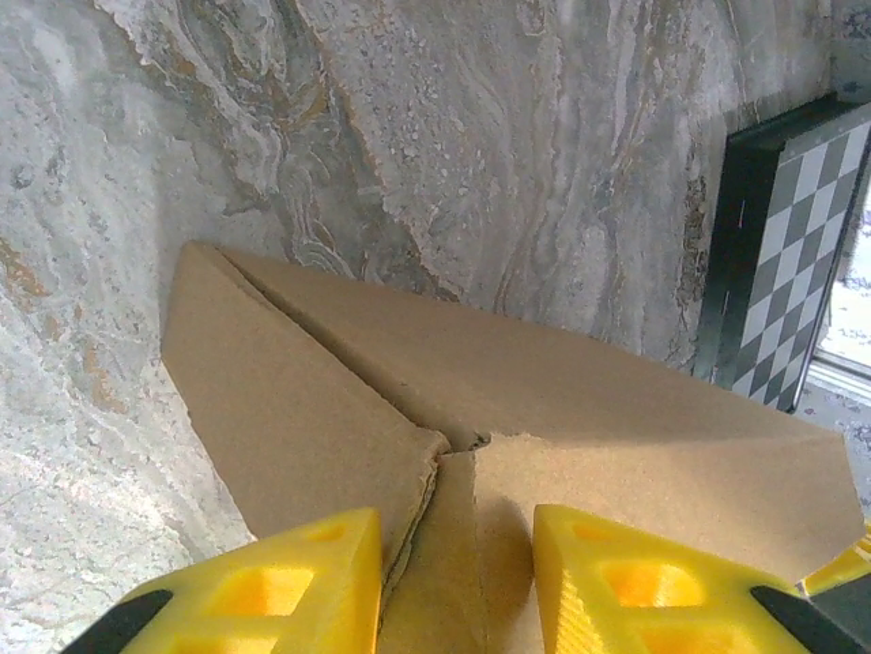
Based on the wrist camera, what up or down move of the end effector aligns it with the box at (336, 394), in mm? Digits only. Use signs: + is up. 4
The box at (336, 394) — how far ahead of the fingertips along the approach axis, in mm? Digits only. 37
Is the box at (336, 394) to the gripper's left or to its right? left
